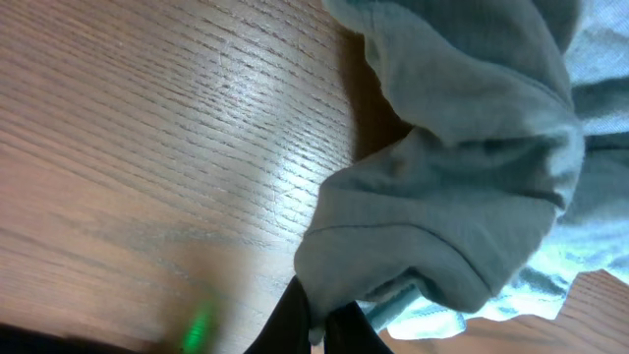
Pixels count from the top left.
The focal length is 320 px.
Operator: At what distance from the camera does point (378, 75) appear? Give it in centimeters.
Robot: 11.6 cm
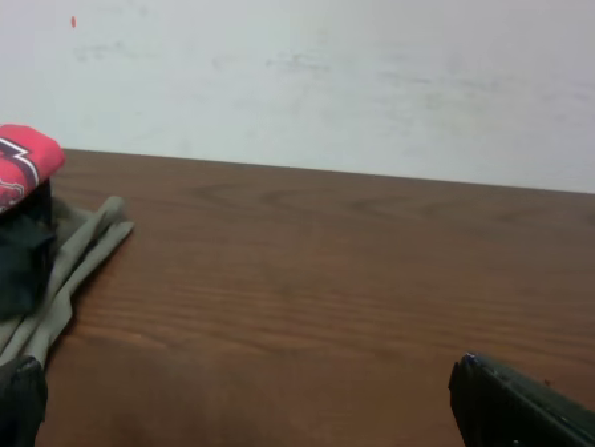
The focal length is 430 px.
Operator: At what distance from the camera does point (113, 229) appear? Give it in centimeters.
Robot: 40.4 cm
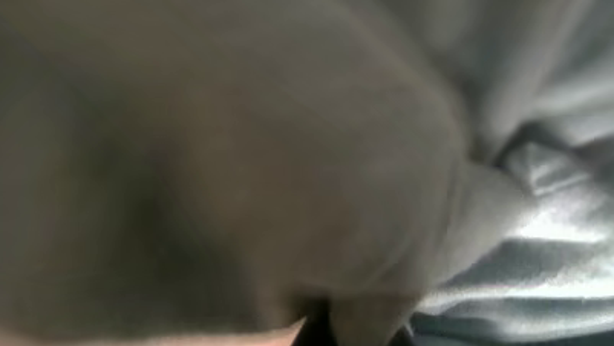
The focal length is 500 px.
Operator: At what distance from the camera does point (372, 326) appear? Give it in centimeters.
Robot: 8.1 cm
